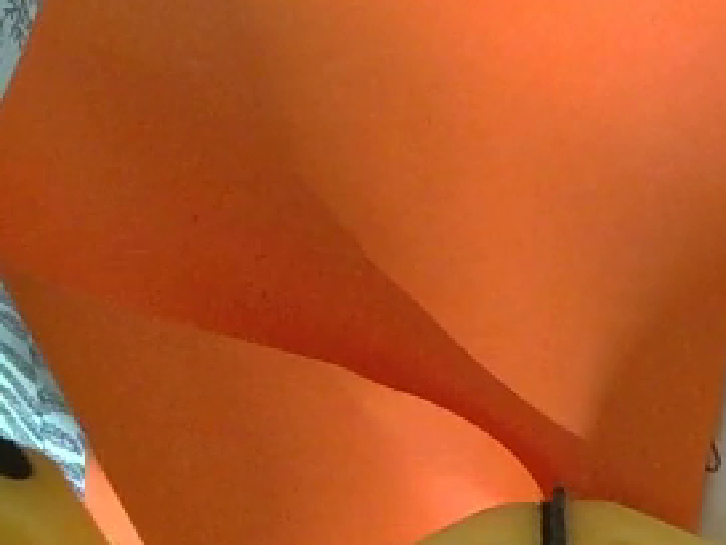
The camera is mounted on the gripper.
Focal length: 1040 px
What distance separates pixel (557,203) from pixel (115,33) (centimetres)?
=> 6.0
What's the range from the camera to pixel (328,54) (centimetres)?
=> 10.1
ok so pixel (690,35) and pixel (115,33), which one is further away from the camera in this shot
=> pixel (115,33)
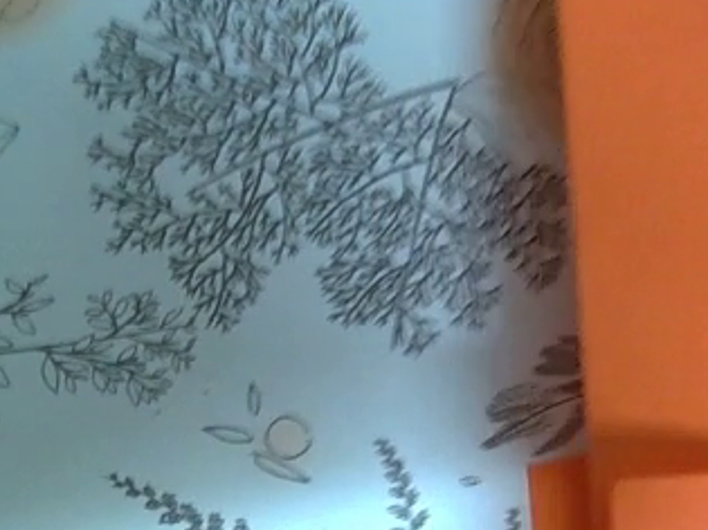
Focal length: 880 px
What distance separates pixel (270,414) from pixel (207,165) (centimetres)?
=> 4.2
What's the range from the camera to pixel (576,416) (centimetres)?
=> 15.9
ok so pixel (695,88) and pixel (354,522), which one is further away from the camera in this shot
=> pixel (354,522)
